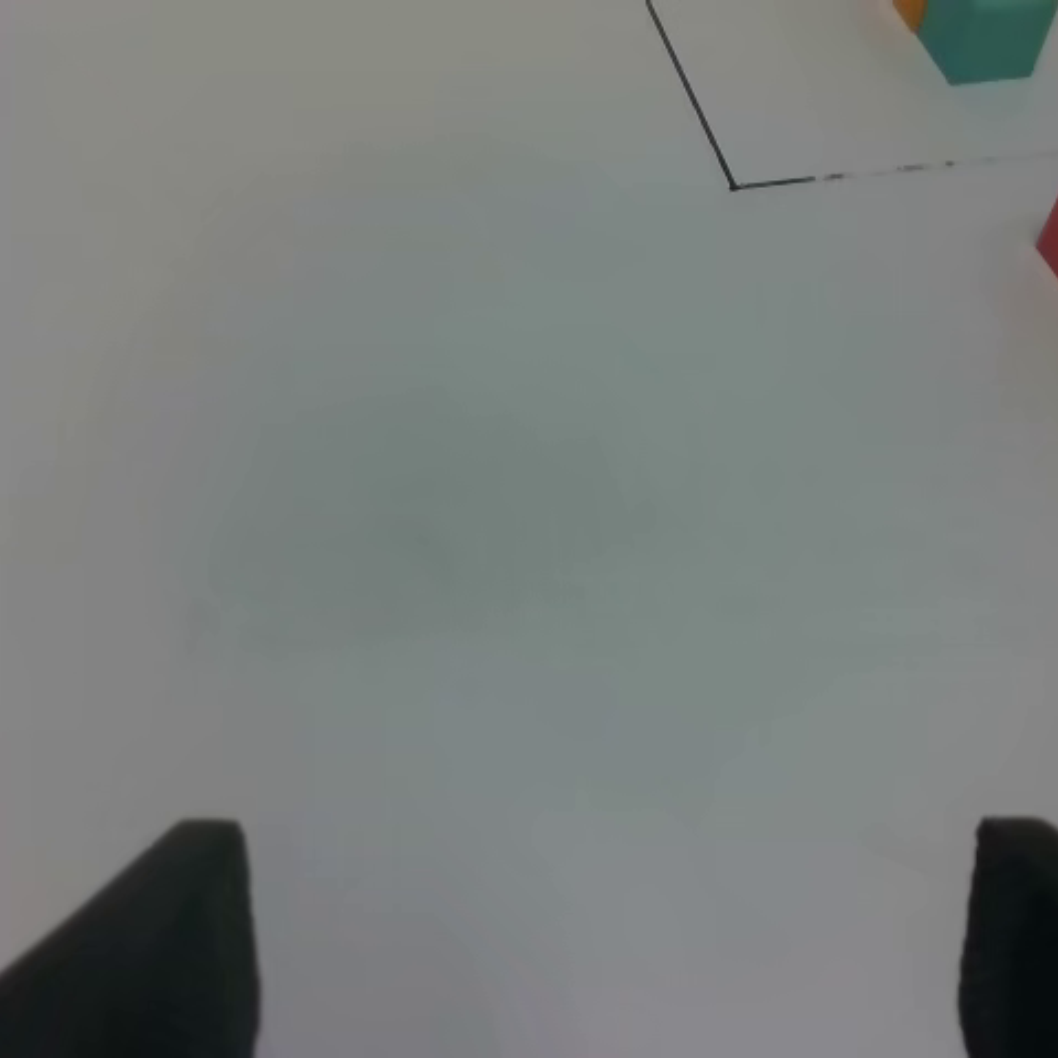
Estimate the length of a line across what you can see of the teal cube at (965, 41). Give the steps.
True size ≈ 5.1 cm
Opposite edges: (922, 41), (1043, 41)
Size in pixels = 1043 - 922 = 121 px
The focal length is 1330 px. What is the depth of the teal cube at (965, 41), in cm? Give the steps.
Depth = focal length * true size / size in pixels = 1330 * 5.1 / 121 = 56.1 cm
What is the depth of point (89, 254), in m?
0.49
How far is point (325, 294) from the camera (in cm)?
48.2
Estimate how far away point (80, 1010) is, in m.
0.09
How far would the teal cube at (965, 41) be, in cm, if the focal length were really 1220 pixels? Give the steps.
Depth = focal length * true size / size in pixels = 1220 * 5.1 / 121 = 51.4 cm
